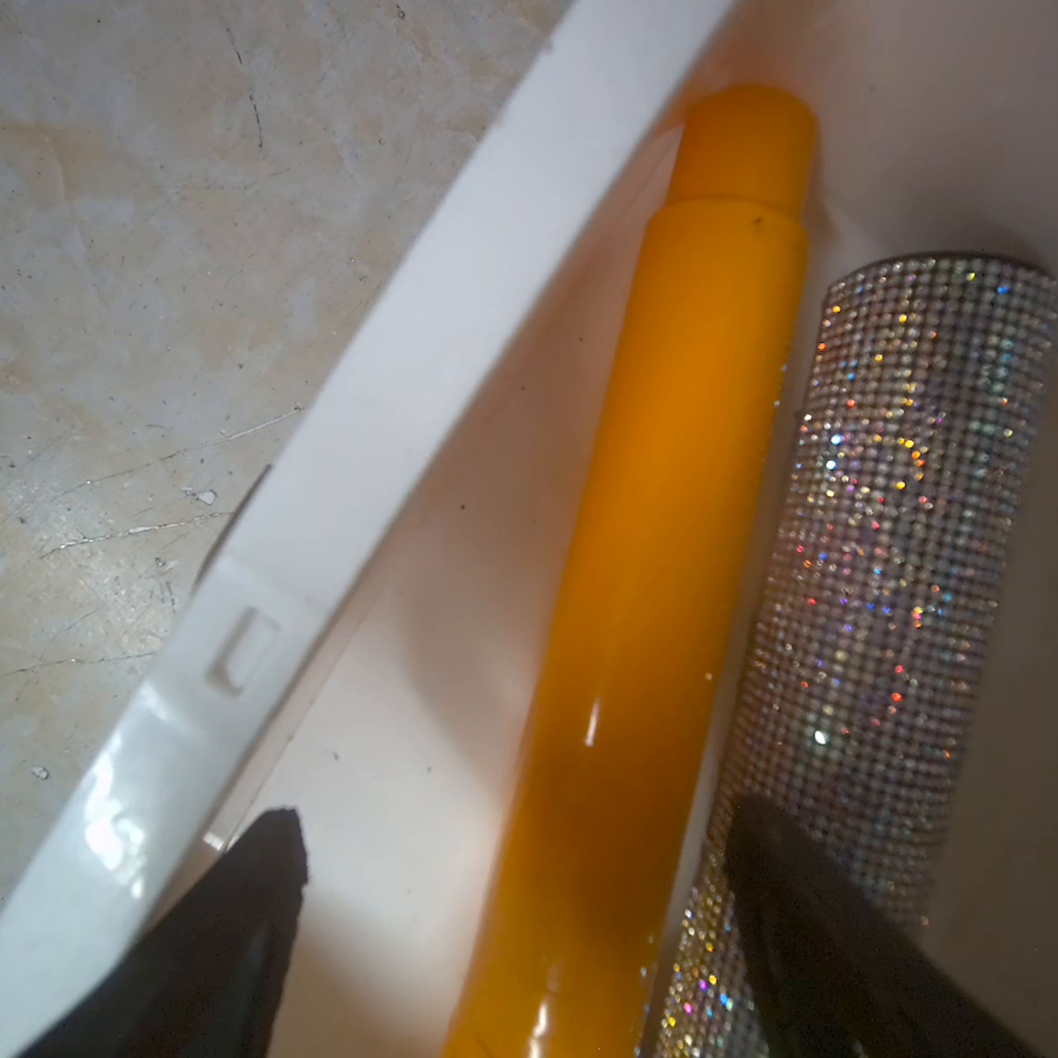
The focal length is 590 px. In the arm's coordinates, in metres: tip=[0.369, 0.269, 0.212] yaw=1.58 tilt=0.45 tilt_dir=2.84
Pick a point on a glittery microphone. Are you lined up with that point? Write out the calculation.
Glittery microphone: at (935, 358)
Spot straight below the gripper: (498, 809)
Gap right in the picture ~ 0.073 m
Gap up in the picture ~ 0.077 m
Picture right, in the arm's axes = (cos(yaw), sin(yaw)) = (cos(1.58), sin(1.58)) = (-0.009, 1.000)
Picture up, in the arm's axes = (-sin(yaw), cos(yaw)) = (-1.000, -0.009)
Move = gap right * picture right + gap up * picture up = 0.073 * (-0.009, 1.000) + 0.077 * (-1.000, -0.009) = (-0.078, 0.072) m
Target = tip + move = (0.369, 0.269) + (-0.078, 0.072) = (0.291, 0.341) m
Distance to move = sqrt((-0.078)**2 + 0.072**2) = 0.106 m
Lined up (within 0.02 m)? 0.106 >= 0.02, so no
